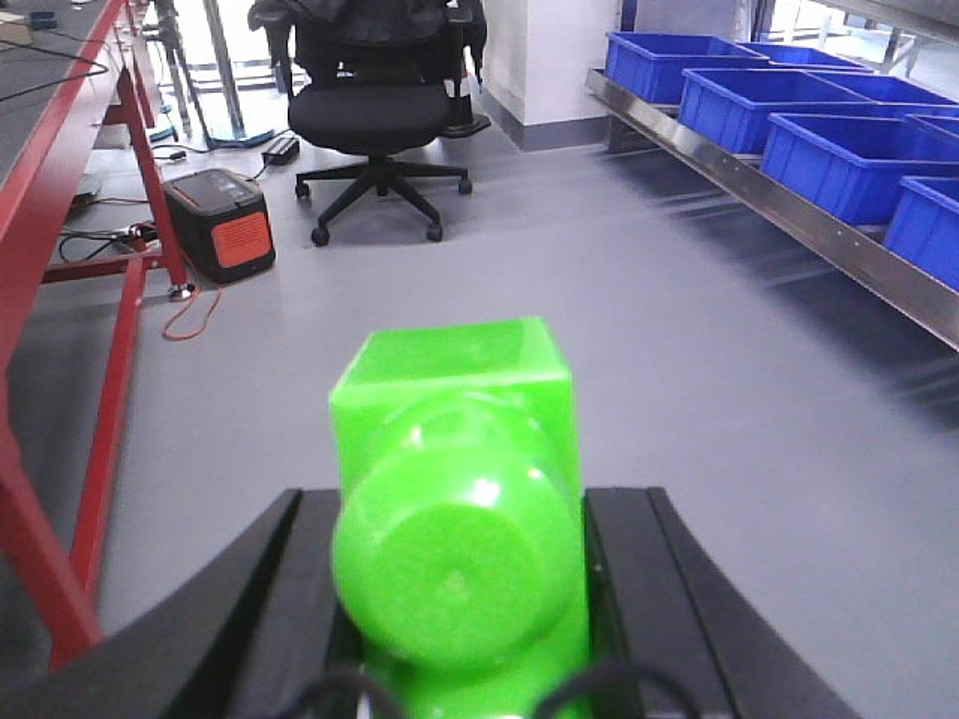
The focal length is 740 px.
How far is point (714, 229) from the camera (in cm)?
246.4
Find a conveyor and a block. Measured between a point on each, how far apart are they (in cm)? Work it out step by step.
Conveyor: pixel (53, 135), depth ≈ 113.0 cm
Block: pixel (450, 421), depth ≈ 9.1 cm
Offset in the image plane ≈ 68.7 cm
Depth offset = 113.0 - 9.1 = 103.9 cm
Total distance = sqrt(offset in the image plane^2 + depth offset^2) = sqrt(68.7^2 + 103.9^2) = 124.6 cm
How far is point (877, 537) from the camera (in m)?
1.451
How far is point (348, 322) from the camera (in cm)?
205.0
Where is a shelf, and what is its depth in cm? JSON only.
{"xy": [749, 201], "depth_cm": 200.0}
